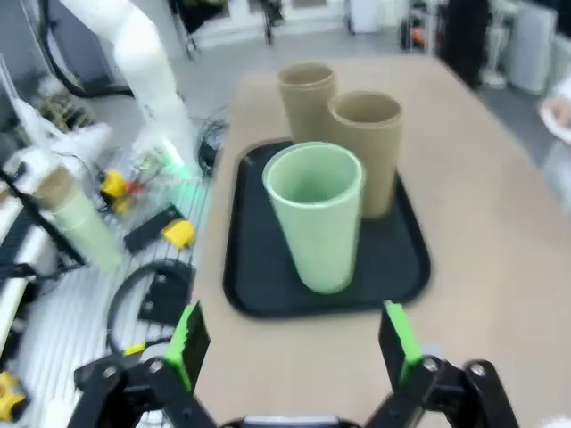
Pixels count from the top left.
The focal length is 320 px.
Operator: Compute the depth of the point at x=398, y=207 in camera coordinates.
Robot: Estimated at 45.5 centimetres.
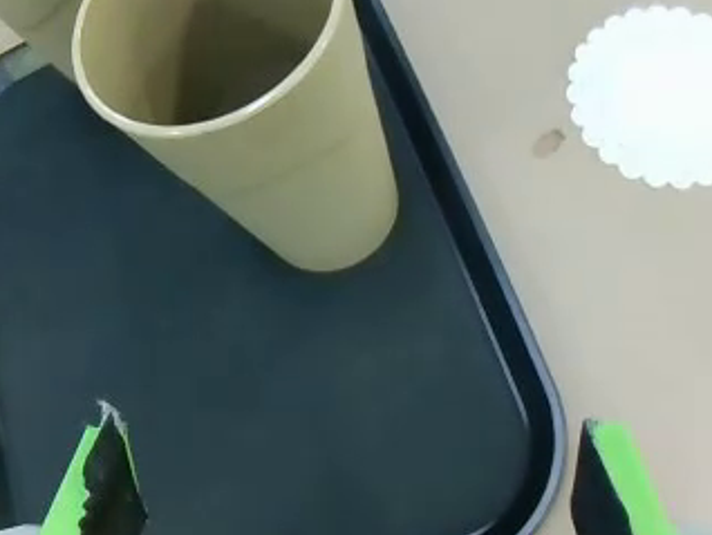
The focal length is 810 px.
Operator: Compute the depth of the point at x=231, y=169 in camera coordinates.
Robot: Estimated at 23.2 centimetres.
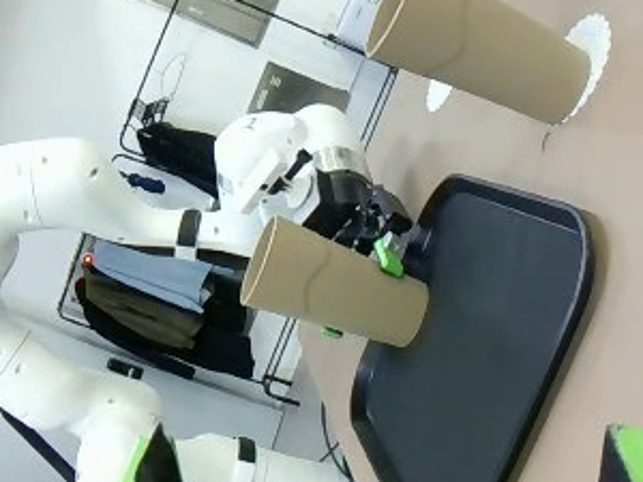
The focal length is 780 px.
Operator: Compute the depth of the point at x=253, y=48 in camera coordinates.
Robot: Estimated at 421.0 centimetres.
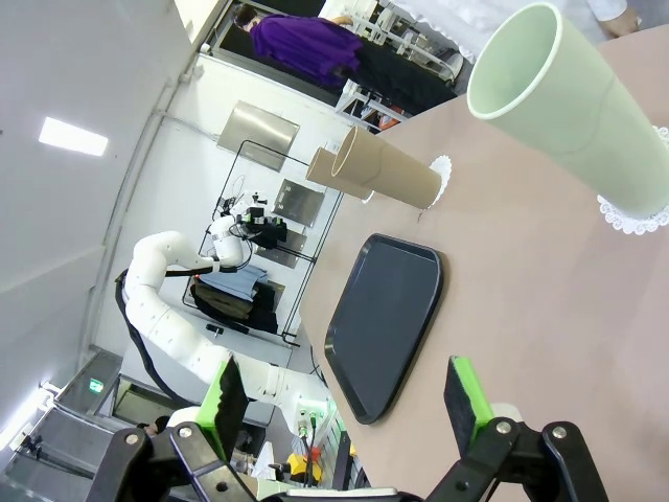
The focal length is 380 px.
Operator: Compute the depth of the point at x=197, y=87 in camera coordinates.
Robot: Estimated at 388.0 centimetres.
